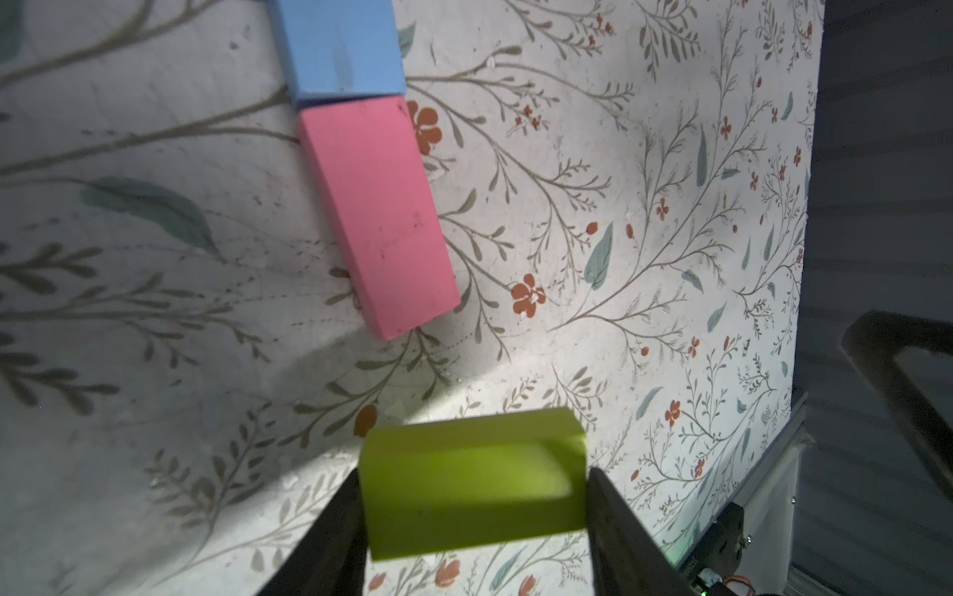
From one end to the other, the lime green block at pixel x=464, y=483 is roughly 6 cm.
